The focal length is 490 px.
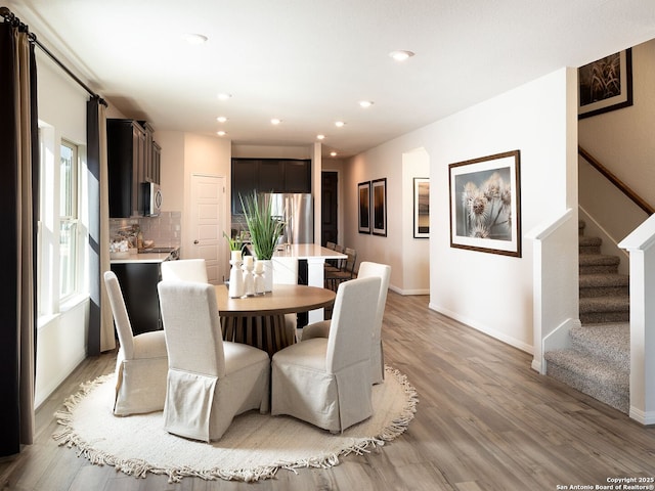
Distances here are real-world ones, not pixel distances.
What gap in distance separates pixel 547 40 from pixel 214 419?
11.0ft

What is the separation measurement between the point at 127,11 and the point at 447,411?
3.27 m

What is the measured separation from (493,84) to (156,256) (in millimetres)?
3978

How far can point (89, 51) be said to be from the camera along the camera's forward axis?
3775 mm

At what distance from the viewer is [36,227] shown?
9.60 ft

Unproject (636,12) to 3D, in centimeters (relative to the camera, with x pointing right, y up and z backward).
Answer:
(190, 143, -302)

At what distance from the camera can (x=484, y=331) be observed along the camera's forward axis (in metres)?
5.45

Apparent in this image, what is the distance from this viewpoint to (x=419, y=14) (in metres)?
3.05

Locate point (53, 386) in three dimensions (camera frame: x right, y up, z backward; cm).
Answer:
(-206, -106, -370)

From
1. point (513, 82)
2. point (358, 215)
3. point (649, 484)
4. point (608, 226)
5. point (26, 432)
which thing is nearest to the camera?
point (649, 484)

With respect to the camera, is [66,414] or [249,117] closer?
[66,414]

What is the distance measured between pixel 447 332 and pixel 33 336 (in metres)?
4.05

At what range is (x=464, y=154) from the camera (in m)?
5.80

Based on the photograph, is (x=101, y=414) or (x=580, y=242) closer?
(x=101, y=414)

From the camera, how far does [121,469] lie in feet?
8.21

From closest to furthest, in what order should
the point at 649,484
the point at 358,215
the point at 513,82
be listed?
the point at 649,484
the point at 513,82
the point at 358,215

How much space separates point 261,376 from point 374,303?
2.82 feet

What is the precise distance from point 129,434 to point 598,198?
17.3 feet

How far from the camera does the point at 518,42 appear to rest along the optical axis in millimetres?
3529

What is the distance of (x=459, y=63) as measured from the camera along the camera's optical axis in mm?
4027

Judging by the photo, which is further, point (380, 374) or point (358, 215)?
point (358, 215)

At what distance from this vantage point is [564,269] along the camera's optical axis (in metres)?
4.15

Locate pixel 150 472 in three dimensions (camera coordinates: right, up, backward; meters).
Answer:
(-0.89, -1.15, -2.48)
